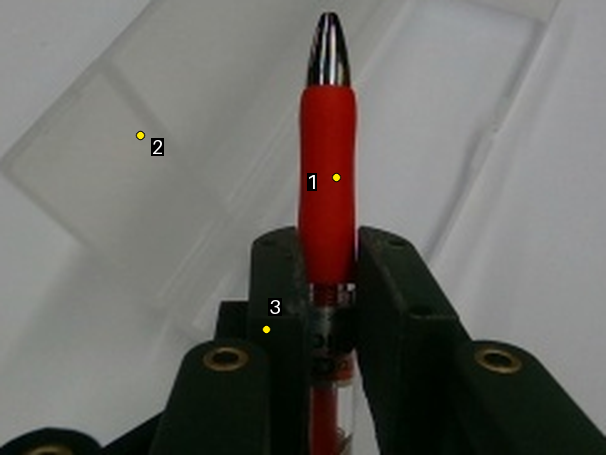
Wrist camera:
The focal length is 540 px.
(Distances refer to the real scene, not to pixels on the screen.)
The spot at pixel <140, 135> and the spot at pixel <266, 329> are 108 mm apart.
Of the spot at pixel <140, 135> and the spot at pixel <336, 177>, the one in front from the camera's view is the spot at pixel <336, 177>.
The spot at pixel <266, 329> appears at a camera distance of 74 mm.
